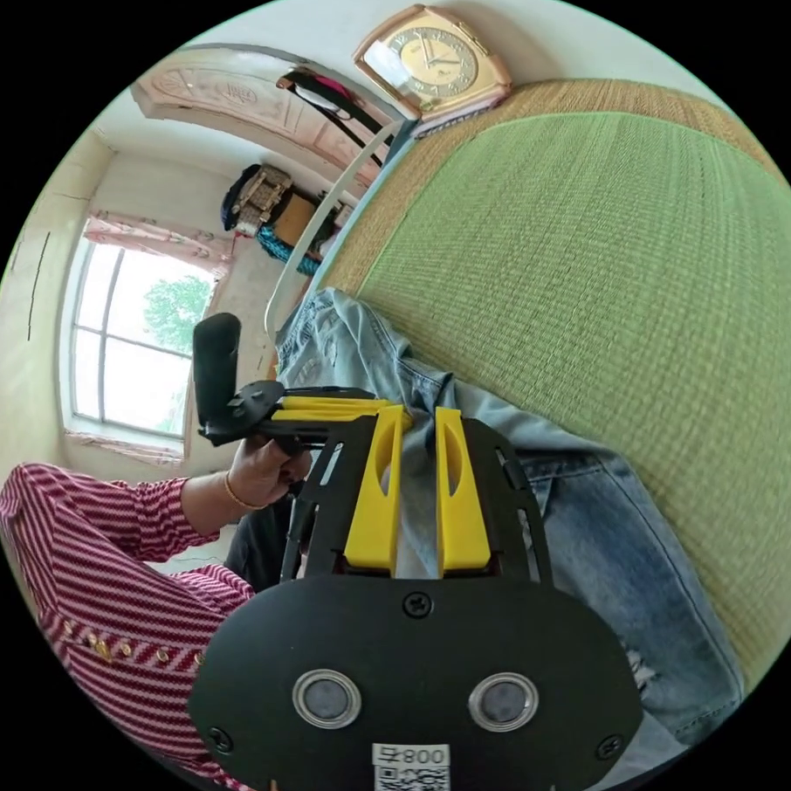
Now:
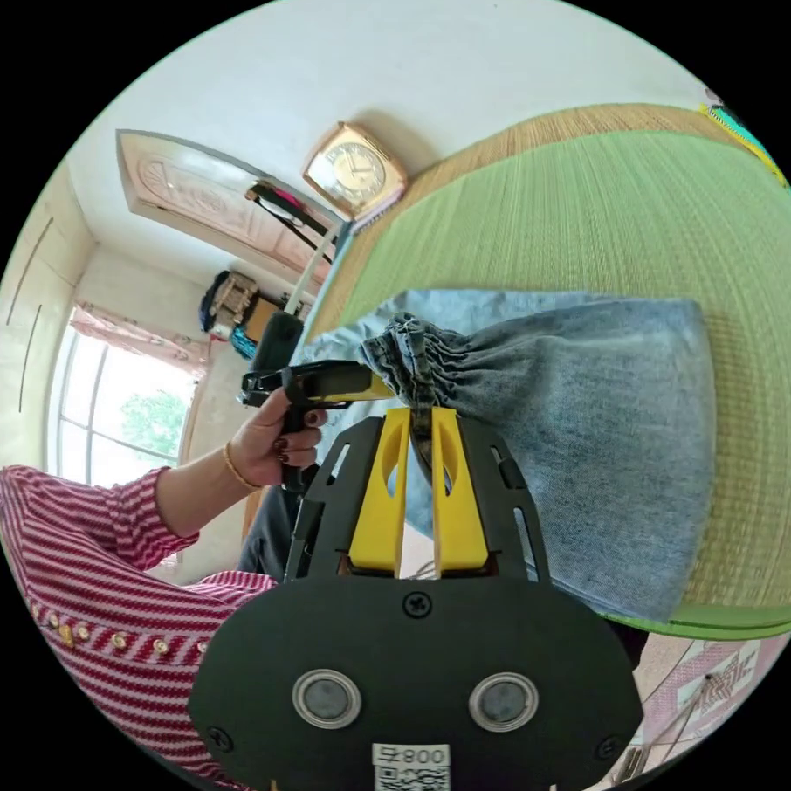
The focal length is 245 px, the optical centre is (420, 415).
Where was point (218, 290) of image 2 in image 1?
[245, 186]
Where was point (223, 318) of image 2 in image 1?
[247, 215]
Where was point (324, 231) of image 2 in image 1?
[377, 128]
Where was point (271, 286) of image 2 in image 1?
[307, 182]
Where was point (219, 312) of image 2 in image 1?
[243, 209]
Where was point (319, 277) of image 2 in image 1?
[365, 178]
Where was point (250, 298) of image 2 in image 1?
[281, 194]
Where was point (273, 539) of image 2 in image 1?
[266, 552]
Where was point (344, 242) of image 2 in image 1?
[402, 144]
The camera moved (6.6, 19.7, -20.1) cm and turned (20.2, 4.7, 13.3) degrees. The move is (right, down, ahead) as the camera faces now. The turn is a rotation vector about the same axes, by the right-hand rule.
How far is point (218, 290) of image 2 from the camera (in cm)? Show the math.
Match in image 1: (245, 186)
Lens distortion: too large to triangulate
Depth by eye ≈ 171.3 cm
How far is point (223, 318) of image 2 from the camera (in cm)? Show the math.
Match in image 1: (247, 215)
Lens distortion: too large to triangulate
Depth by eye ≈ 184.6 cm
